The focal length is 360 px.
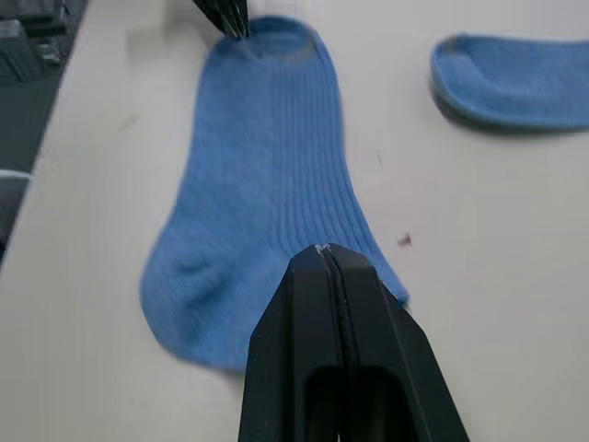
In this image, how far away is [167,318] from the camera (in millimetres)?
121

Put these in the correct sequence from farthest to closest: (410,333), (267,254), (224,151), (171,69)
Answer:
(171,69) → (224,151) → (267,254) → (410,333)

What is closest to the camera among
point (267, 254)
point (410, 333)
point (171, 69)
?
point (410, 333)

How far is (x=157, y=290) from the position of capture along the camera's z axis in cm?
12.6

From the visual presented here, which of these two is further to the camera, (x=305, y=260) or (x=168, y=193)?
(x=168, y=193)

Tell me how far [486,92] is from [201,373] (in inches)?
7.41

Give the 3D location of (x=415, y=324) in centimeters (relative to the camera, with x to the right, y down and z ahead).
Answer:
(2.3, 2.0, 6.8)

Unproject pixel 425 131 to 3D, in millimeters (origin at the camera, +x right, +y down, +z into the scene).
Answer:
(65, -43, 178)

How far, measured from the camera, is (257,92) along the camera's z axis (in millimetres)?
184

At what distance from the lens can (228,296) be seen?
0.405 ft

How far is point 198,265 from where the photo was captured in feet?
0.427

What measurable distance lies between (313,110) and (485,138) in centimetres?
8.6

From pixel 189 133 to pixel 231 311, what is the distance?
0.096 metres

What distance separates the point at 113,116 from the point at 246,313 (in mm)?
130

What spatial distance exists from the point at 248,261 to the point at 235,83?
0.351 feet

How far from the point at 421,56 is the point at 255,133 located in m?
0.119

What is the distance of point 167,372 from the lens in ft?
0.379

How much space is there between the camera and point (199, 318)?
120 mm

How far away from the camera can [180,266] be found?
13.1cm

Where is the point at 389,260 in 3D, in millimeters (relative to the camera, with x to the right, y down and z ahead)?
(37, 16, 138)

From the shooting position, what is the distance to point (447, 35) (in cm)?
22.5

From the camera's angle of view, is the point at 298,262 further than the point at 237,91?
No

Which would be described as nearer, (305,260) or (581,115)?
(305,260)
